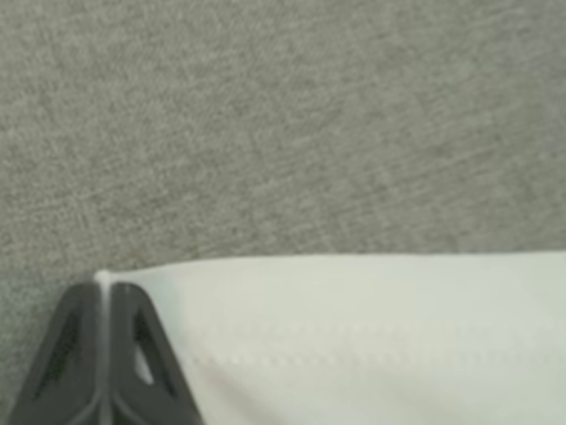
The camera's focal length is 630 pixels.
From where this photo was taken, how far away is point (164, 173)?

About 9.9 cm.

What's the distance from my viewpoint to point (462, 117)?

About 12.3 cm.

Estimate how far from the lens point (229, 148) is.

About 10.5 cm.

